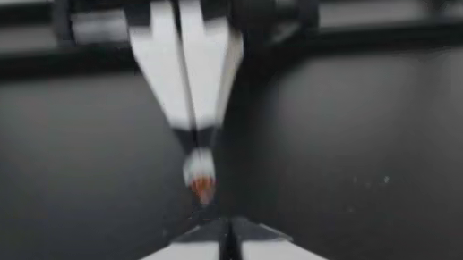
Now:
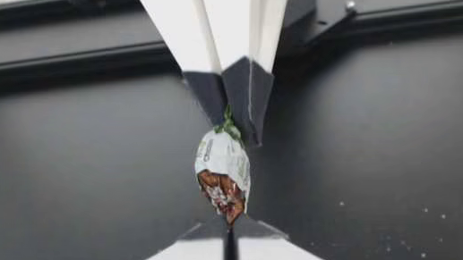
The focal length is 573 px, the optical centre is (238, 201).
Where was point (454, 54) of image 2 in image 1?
[388, 65]
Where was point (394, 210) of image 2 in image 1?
[331, 182]
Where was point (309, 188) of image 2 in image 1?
[263, 164]
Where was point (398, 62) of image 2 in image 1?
[341, 70]
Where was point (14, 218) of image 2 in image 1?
[9, 182]
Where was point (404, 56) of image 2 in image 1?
[347, 65]
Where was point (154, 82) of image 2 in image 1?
[132, 77]
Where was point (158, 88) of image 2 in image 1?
[136, 81]
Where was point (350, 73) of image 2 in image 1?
[302, 77]
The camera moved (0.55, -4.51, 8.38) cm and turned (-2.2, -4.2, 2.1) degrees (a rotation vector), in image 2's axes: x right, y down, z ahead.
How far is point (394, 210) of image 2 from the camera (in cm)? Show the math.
Match in image 1: (331, 182)
Lens distortion: small
Corrected for the turn = (331, 182) rotated by (2.2, 4.2, -2.1) degrees = (374, 155)
Disparity in y = 155 − 210 = -55 px
Pixels from centre = 155 − 201 = -46 px
Depth = (focal length × move down − pixels from centre × move ahead) ÷ disparity = (573 × (-4.51) − (-46) × 8.38) ÷ (-55) = (-2584.23 − (-385.48)) ÷ (-55) = -2198.75 ÷ (-55) = 40.0 cm
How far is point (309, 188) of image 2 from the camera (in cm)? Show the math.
Match in image 1: (263, 164)
Lens distortion: small
Corrected for the turn = (263, 164) rotated by (2.2, 4.2, -2.1) degrees = (304, 140)
Disparity in y = 140 − 188 = -48 px
Pixels from centre = 140 − 201 = -61 px
Depth = (focal length × move down − pixels from centre × move ahead) ÷ disparity = (573 × (-4.51) − (-61) × 8.38) ÷ (-48) = (-2584.23 − (-511.18)) ÷ (-48) = -2073.05 ÷ (-48) = 43.2 cm
